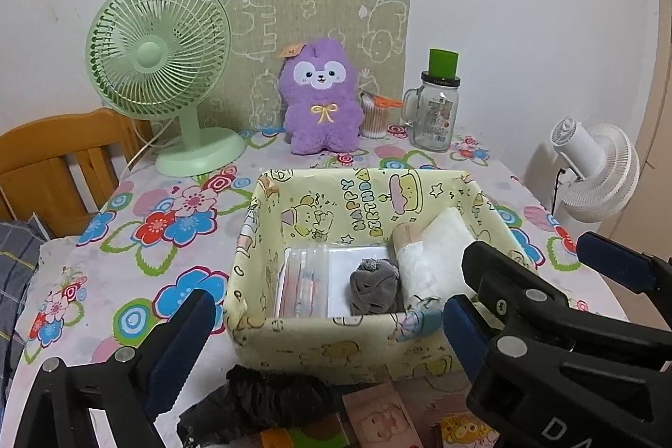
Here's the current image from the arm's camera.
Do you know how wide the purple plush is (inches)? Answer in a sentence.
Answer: I'd estimate 5.0 in.
